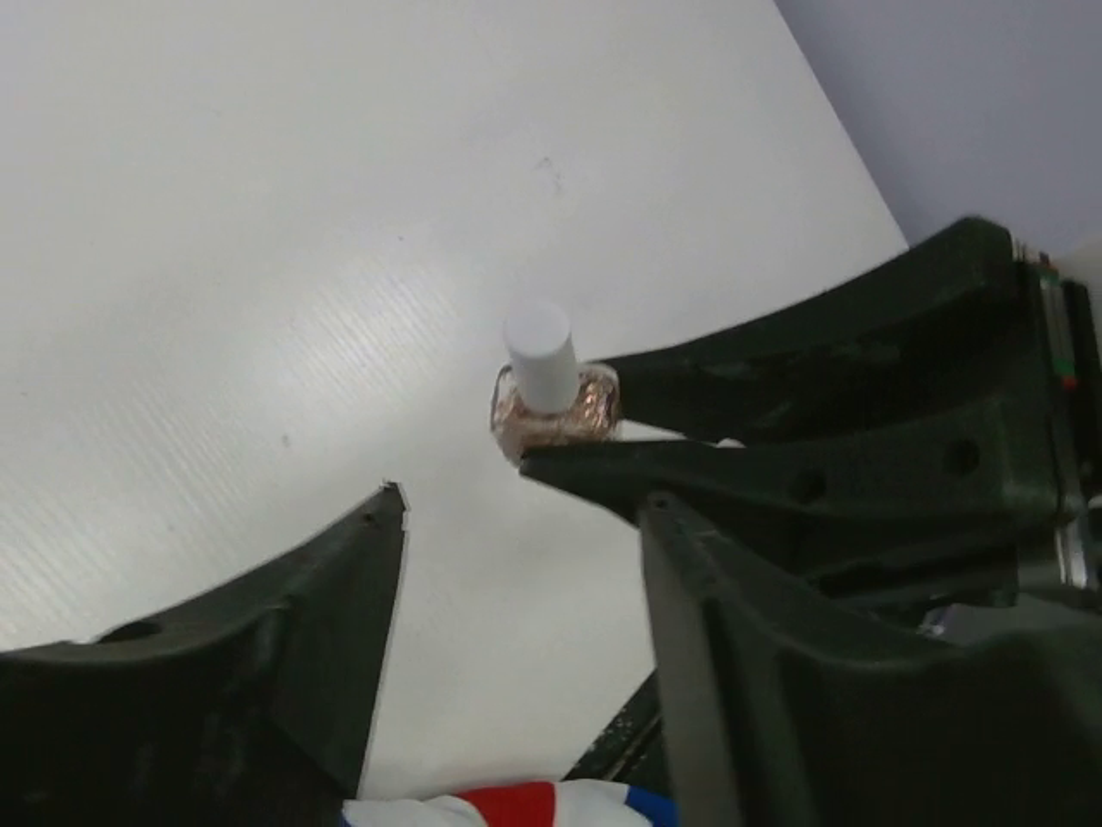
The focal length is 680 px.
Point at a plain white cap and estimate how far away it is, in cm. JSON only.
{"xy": [538, 326], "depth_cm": 15.0}
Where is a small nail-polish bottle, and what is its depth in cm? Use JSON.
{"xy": [553, 400], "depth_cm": 16.8}
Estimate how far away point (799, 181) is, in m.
0.620
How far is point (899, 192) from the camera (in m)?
0.705
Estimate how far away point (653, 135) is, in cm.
53.8
